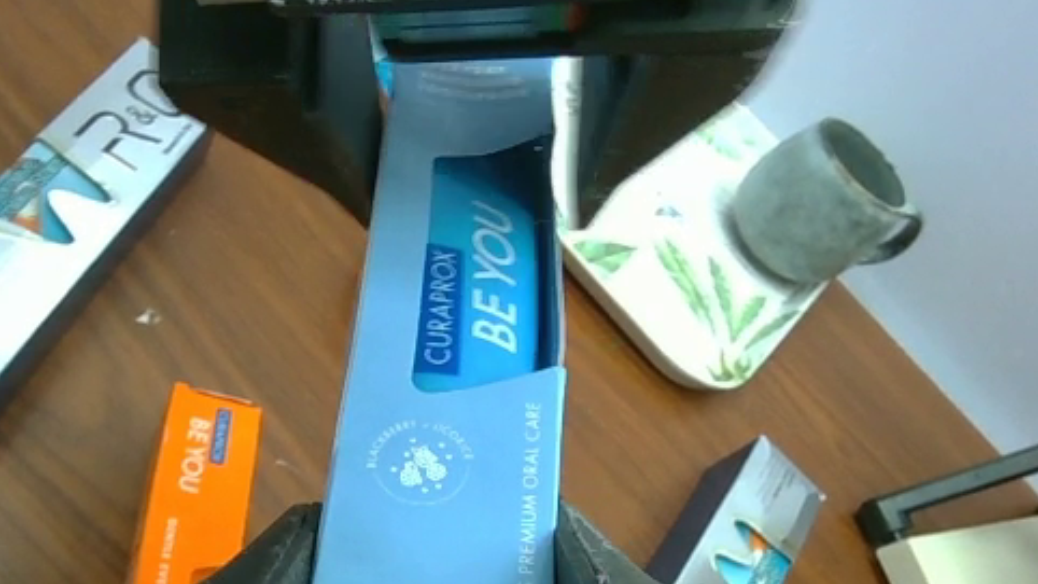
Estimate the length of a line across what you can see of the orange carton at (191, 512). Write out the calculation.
Real size ≈ 3.2 cm
Opposite edges: (148, 503), (245, 525)
Size in the image = √((245 − 148)² + (525 − 503)²) = 99 px
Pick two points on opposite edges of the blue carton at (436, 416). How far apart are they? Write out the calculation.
Real size ≈ 3.6 cm
Opposite edges: (341, 413), (561, 421)
Size in the image = √((561 − 341)² + (421 − 413)²) = 220 px
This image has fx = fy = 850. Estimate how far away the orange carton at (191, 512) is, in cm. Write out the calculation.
Distance from the camera = focal length × real size ÷ size in the image = 850 × 3.2 ÷ 99 = 27.5 cm
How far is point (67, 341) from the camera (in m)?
0.328
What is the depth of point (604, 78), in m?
0.151
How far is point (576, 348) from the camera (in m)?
0.466
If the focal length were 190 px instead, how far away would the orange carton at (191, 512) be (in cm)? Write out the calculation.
Distance from the camera = focal length × real size ÷ size in the image = 190 × 3.2 ÷ 99 = 6.1 cm
